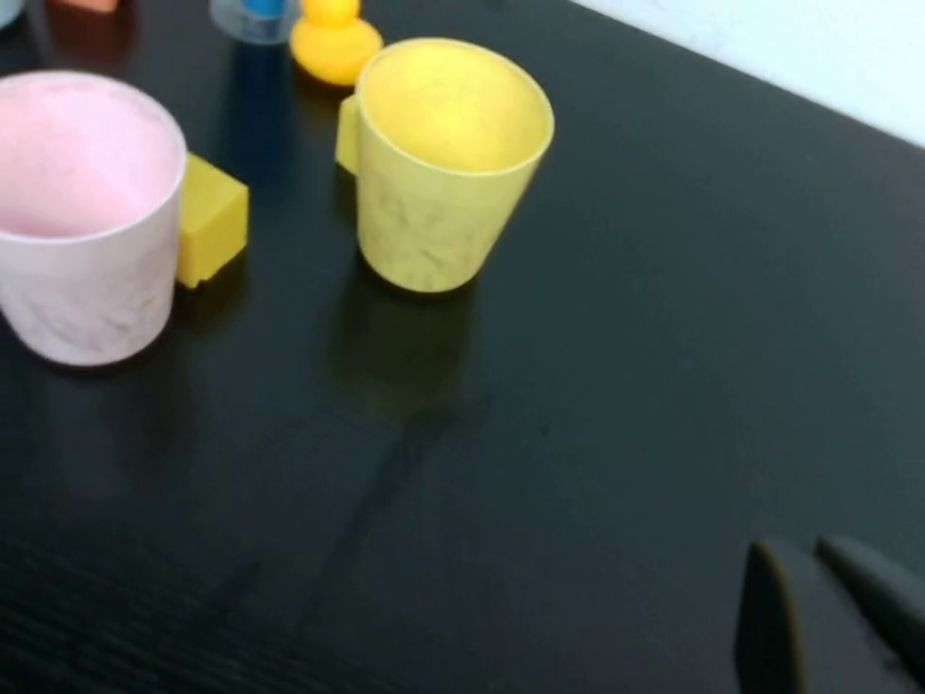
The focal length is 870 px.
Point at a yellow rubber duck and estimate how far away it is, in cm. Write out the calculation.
Position in the image: (333, 42)
Endpoints: (291, 43), (382, 43)
Span in the image = 382 − 291 = 91 px
Actual span ≈ 5.1 cm
Depth = focal length × actual span / span in the image = 870 × 5.1 / 91 = 48.8 cm
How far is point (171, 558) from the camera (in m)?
0.308
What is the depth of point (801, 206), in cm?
51.9
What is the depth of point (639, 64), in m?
0.569
